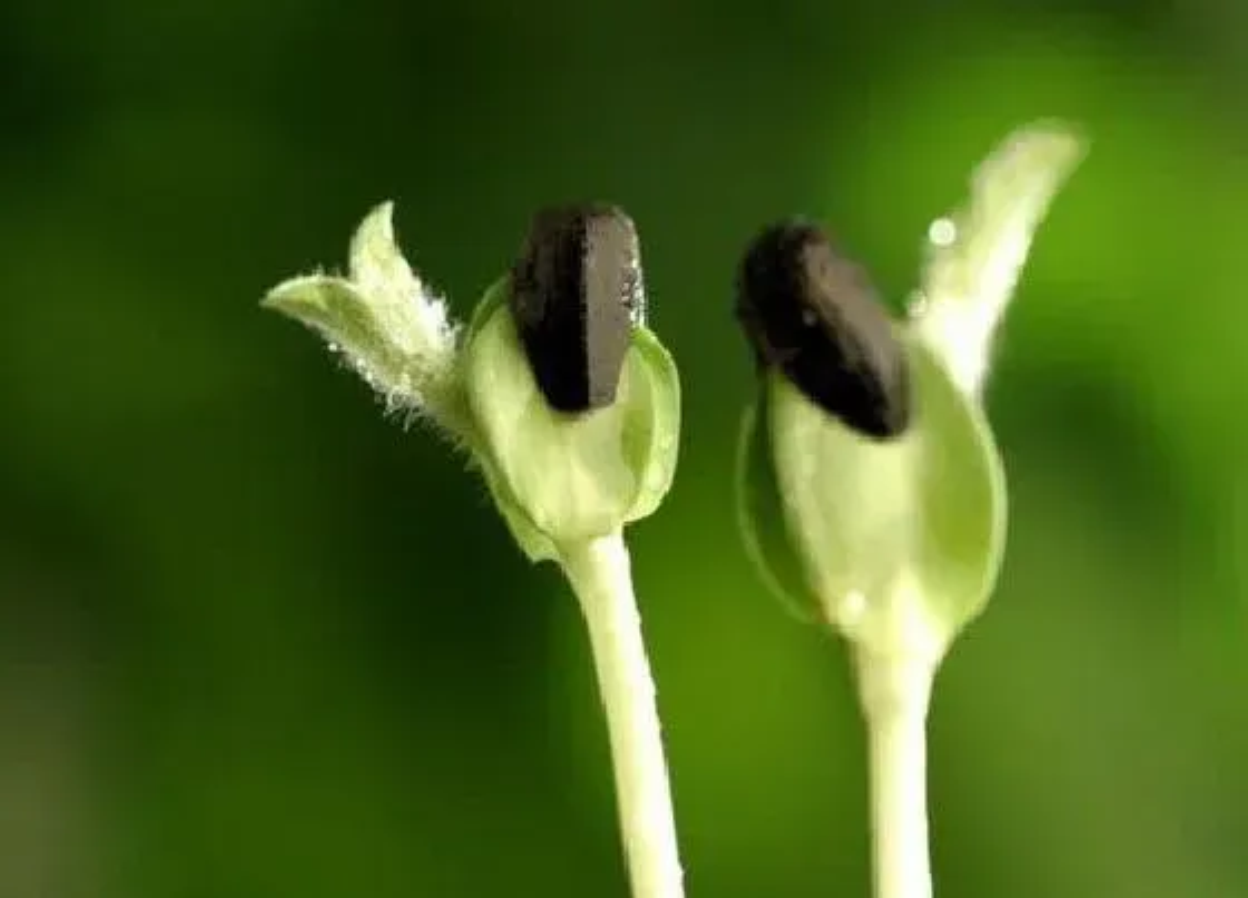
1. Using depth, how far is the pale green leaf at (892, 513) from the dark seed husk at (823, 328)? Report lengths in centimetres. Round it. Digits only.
1
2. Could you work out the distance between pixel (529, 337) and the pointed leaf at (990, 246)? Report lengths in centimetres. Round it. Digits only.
2
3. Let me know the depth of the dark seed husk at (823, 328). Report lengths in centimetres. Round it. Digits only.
18
